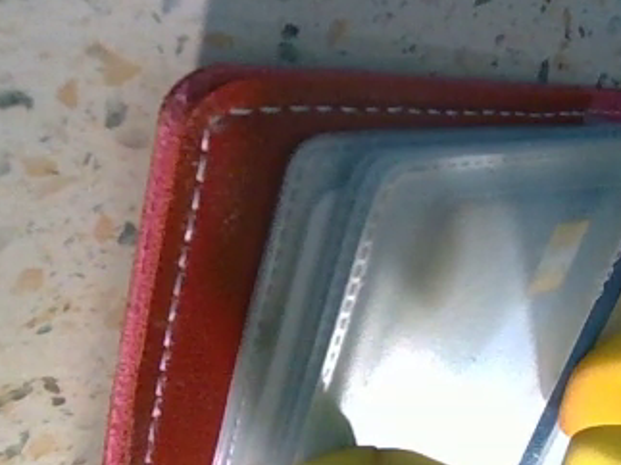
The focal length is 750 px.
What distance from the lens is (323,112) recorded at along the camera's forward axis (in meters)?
0.07

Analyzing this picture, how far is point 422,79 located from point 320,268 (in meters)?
0.02

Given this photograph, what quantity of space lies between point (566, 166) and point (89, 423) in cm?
6.3

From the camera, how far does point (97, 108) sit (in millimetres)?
62

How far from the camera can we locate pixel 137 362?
74mm

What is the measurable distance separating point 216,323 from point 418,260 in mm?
23

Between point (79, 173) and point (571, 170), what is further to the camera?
point (571, 170)

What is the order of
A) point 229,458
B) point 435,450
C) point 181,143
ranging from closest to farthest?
point 181,143
point 229,458
point 435,450

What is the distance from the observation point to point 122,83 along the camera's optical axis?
0.06 m

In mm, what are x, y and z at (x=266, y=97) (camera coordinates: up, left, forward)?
(12, 4, 66)

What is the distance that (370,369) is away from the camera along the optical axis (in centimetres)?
8.9

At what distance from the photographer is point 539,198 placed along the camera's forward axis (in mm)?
91

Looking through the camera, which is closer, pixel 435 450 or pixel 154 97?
pixel 154 97

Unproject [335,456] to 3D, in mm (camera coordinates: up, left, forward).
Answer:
(-25, -3, 86)

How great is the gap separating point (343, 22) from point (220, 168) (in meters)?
0.02

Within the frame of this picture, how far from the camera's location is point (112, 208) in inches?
2.67

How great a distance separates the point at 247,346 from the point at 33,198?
2.7cm

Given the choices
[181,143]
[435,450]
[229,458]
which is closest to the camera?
[181,143]

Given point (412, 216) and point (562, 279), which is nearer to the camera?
point (412, 216)

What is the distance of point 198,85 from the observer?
0.06 metres

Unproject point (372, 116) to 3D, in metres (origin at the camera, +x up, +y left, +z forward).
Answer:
(0.011, -0.006, 0.073)

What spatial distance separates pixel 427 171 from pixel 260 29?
0.075ft

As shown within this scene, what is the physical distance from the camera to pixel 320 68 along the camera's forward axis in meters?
0.07
